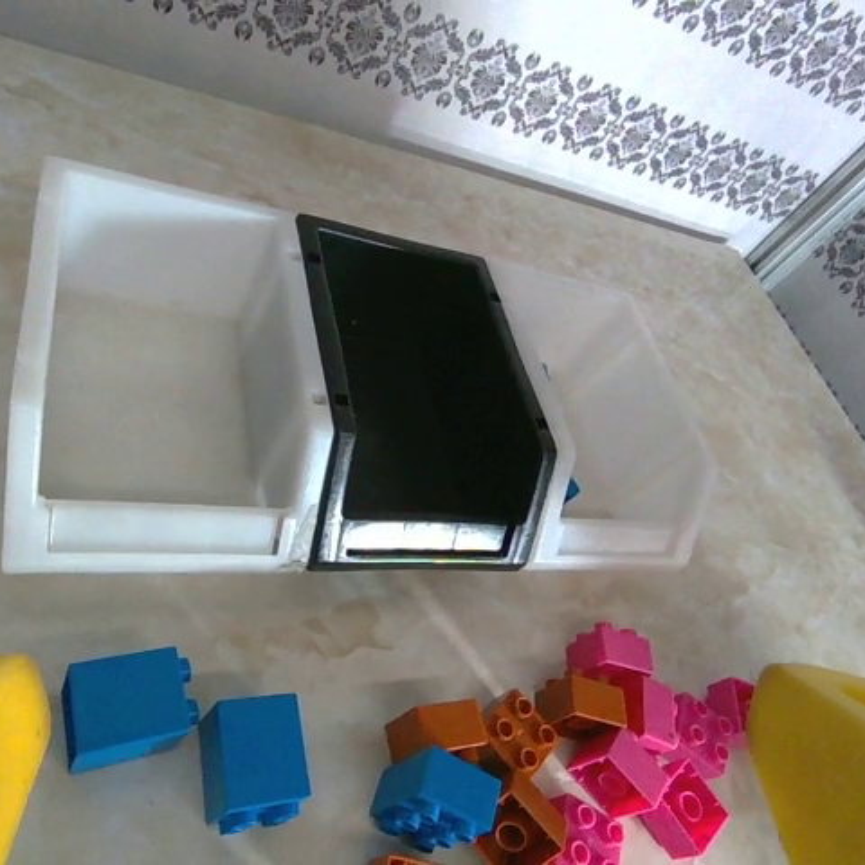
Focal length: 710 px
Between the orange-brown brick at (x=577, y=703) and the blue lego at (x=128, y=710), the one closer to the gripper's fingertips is the blue lego.
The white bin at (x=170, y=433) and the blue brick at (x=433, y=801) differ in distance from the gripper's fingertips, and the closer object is the blue brick.
